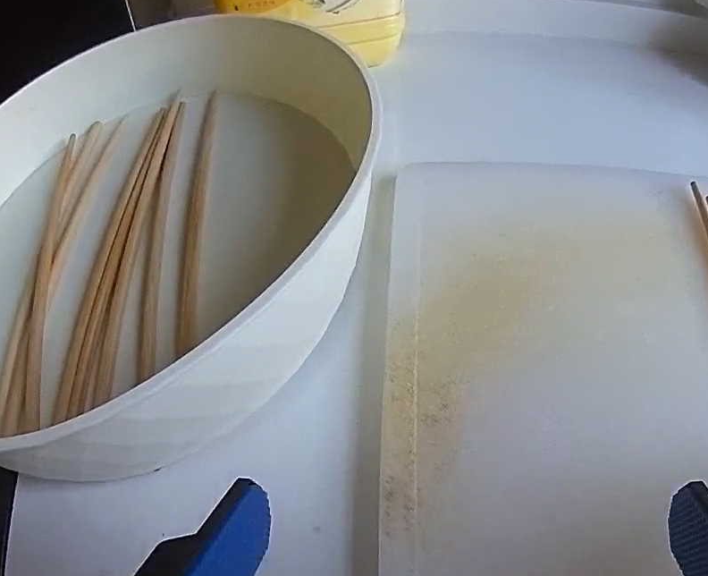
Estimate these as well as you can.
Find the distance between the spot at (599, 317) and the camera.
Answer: 0.23 m
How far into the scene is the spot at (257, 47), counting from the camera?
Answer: 0.32 m
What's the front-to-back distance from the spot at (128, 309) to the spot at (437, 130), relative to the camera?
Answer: 0.09 m
